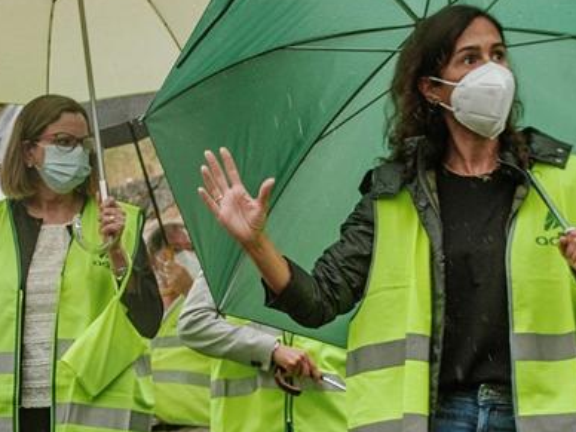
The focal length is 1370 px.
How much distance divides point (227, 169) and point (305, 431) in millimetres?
1867

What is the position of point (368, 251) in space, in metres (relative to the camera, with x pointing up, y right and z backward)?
(-0.09, 0.20, -3.44)

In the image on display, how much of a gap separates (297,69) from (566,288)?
988 millimetres

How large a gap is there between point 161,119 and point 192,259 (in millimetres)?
3072

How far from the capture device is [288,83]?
12.6ft

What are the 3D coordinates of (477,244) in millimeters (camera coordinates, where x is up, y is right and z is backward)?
(-70, 456, -3433)

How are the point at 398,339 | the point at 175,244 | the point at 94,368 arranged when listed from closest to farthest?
the point at 398,339, the point at 94,368, the point at 175,244

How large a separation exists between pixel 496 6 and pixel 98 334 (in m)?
1.74

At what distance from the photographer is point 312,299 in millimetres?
3330

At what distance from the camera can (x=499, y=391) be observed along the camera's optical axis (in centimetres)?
332

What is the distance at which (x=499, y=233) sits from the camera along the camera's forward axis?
3437mm

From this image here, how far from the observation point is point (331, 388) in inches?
199

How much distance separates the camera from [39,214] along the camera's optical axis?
5.06 metres

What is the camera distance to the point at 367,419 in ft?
10.9

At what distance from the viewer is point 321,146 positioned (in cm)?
387

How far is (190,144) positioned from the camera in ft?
12.3

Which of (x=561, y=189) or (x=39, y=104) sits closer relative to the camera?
(x=561, y=189)

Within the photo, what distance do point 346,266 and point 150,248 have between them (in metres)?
2.97

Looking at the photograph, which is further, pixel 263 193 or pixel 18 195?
pixel 18 195

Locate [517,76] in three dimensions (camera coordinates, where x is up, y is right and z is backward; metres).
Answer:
(0.38, 0.62, -3.89)

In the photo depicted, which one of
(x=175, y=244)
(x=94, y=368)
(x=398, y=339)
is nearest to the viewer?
(x=398, y=339)

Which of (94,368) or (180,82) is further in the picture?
(94,368)

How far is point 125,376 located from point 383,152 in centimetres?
139
